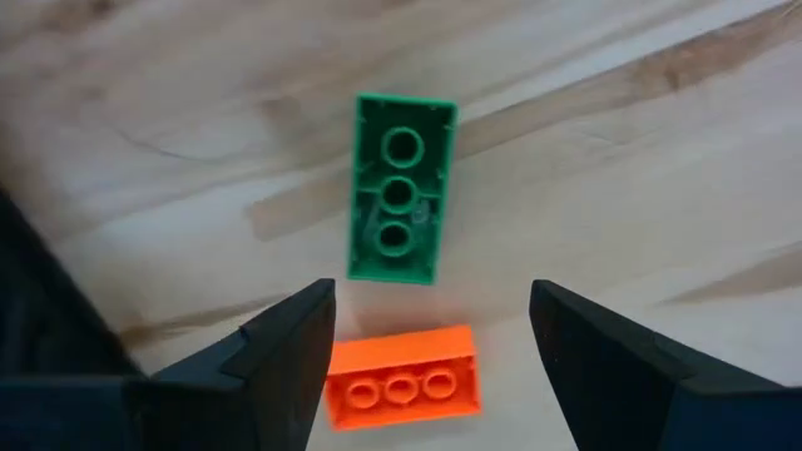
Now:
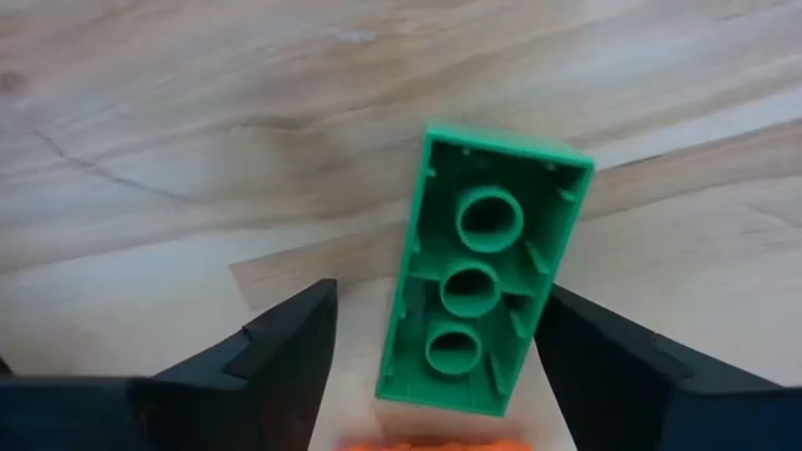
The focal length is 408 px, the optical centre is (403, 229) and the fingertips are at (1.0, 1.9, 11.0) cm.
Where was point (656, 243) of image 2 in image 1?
[530, 163]
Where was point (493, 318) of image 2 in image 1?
[419, 218]
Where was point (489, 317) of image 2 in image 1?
[415, 215]
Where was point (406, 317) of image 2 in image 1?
[361, 218]
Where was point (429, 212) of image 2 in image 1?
[366, 145]
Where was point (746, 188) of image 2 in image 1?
[578, 121]
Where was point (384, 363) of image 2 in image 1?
[351, 252]
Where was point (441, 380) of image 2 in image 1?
[389, 262]
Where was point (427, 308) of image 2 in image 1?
[376, 214]
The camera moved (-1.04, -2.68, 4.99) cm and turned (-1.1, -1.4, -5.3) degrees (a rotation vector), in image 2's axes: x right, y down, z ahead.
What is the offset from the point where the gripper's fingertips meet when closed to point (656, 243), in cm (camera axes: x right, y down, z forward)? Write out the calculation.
Match in image 1: (530, 163)
Lens distortion: small
Without the rotation = (530, 163) rotated by (1.1, 1.4, 5.3) degrees = (547, 167)
Disparity in x = 547 - 656 = -109 px
Pixels from centre = 547 - 403 = 144 px
Depth = (focal length * move right - pixels from centre * move ahead) / disparity = (408 * (-1.04) - 144 * 4.99) / (-109) = (-424.32 - 718.56) / (-109) = -1142.88 / (-109) = 10.5 cm
Right of the camera = (x - centre x) * depth / focal length = (656 - 403) * 10.5 / 408 = 6.5 cm
Down from the camera = (y - centre y) * depth / focal length = (243 - 229) * 10.5 / 408 = 0.4 cm
Offset = (right, down, depth) - fingertips = (6.5, 0.4, 10.5) - (1.0, 1.9, 11.0) = (5.5, -1.5, -0.5) cm
Would closing now pinch that exact spot? no
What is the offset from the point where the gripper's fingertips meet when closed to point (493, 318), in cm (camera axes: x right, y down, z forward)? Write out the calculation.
Match in image 1: (419, 218)
Lens distortion: small
Without the rotation = (419, 218) rotated by (1.1, 1.4, 5.3) degrees = (430, 212)
Disparity in y = 212 - 318 = -106 px
Pixels from centre = 212 - 229 = -17 px
Depth = (focal length * move down - pixels from centre * move ahead) / disparity = (408 * (-2.68) - (-17) * 4.99) / (-106) = (-1093.44 - (-84.83)) / (-106) = -1008.61 / (-106) = 9.5 cm
Right of the camera = (x - centre x) * depth / focal length = (493 - 403) * 9.5 / 408 = 2.1 cm
Down from the camera = (y - centre y) * depth / focal length = (318 - 229) * 9.5 / 408 = 2.1 cm
Offset = (right, down, depth) - fingertips = (2.1, 2.1, 9.5) - (1.0, 1.9, 11.0) = (1.1, 0.2, -1.5) cm
Would closing now pinch that exact spot? yes
